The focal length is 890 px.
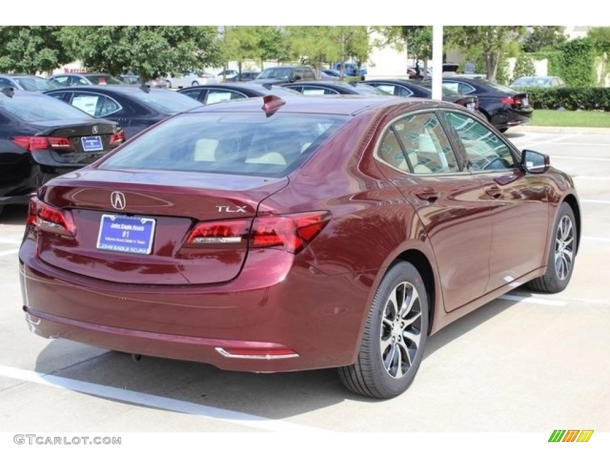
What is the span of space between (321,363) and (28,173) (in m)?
6.42

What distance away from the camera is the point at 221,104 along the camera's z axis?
18.4 feet

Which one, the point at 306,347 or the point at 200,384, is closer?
the point at 306,347

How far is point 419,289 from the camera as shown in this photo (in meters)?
4.74

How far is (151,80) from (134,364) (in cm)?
3220

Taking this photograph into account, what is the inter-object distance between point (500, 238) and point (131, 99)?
863cm

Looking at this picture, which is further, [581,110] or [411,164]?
[581,110]

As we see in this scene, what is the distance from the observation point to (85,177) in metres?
4.58

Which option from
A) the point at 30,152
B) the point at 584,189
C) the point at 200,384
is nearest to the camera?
the point at 200,384

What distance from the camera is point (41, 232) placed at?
15.1ft

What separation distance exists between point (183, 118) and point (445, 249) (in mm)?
1770

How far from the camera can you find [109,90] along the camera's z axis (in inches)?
529

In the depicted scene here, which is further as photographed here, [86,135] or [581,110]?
[581,110]

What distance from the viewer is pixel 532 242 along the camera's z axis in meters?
6.12

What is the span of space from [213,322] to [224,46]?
45033 mm

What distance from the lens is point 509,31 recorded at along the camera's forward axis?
34969 mm

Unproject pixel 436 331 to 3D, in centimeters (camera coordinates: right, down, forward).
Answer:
(76, 59, 514)

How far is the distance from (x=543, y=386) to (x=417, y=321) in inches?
30.3

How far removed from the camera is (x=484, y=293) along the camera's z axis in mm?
5539

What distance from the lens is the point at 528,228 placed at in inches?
237

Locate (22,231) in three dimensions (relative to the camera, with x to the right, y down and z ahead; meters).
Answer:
(-3.08, 0.02, 9.74)

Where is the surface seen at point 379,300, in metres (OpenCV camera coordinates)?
(0.37, 0.35, 4.37)

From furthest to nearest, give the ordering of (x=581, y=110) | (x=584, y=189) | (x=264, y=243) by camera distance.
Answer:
(x=581, y=110)
(x=584, y=189)
(x=264, y=243)
